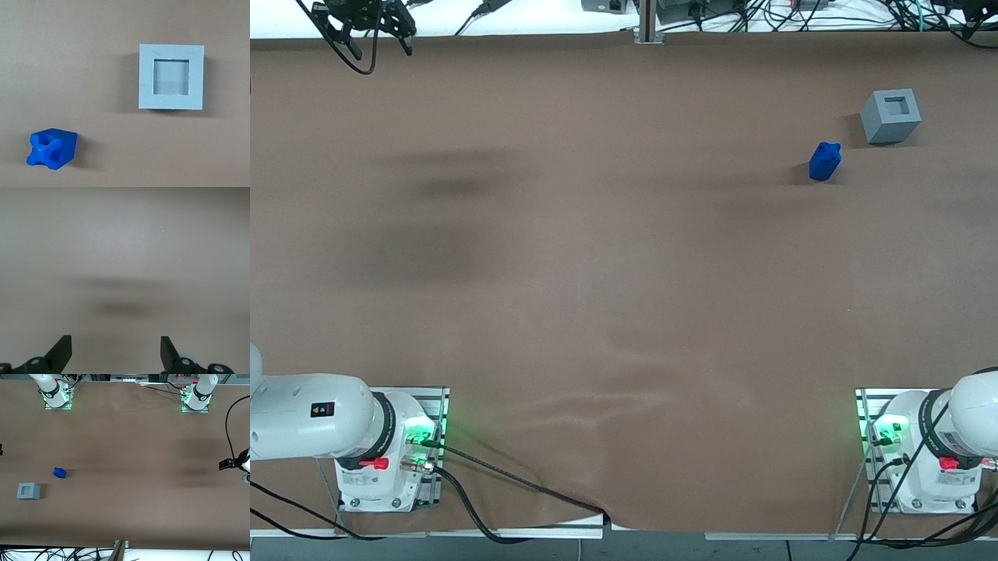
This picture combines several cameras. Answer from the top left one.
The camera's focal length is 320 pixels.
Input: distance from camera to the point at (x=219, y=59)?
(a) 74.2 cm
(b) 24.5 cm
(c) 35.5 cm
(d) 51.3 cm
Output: (d) 51.3 cm
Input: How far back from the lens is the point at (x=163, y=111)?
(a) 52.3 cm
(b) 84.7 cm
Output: (a) 52.3 cm
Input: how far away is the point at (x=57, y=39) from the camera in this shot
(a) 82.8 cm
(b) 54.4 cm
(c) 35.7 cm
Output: (b) 54.4 cm
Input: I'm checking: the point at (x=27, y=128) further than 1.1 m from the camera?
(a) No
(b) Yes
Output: (a) No
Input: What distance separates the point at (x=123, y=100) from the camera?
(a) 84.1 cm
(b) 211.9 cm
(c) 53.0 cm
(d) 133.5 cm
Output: (c) 53.0 cm
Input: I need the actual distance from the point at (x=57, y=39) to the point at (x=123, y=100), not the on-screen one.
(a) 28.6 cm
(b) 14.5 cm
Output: (b) 14.5 cm
